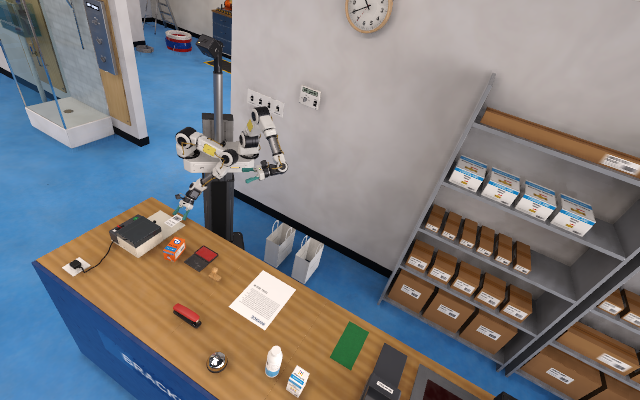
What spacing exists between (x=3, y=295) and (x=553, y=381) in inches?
158.59

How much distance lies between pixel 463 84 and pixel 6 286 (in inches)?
136.72

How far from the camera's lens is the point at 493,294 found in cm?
224.5

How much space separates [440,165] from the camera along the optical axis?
7.589 feet

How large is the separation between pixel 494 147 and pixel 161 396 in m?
2.387

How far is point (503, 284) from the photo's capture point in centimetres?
232.5

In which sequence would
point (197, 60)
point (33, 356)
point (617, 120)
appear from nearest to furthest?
point (617, 120)
point (33, 356)
point (197, 60)

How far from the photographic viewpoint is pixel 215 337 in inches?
56.49

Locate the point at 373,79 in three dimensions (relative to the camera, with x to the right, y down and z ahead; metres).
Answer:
(0.374, -0.842, 2.245)

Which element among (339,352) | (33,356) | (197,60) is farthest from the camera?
(197,60)

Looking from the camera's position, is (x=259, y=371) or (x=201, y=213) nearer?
(x=259, y=371)

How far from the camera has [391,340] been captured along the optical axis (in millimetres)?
1583

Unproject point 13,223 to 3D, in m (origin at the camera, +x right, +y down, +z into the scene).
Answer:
(-2.651, 0.203, 2.777)

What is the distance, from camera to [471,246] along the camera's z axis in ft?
7.057

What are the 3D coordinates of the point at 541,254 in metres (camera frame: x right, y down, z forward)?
(1.556, 0.383, 2.256)

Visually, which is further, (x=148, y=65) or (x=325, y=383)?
(x=148, y=65)

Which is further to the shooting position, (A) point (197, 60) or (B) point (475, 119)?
(A) point (197, 60)

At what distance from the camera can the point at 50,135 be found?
3798 mm

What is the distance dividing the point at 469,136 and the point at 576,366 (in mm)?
1798

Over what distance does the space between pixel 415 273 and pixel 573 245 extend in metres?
1.044

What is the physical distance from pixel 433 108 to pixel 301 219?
65.83 inches

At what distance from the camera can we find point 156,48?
6909mm

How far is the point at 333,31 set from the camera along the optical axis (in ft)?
7.272
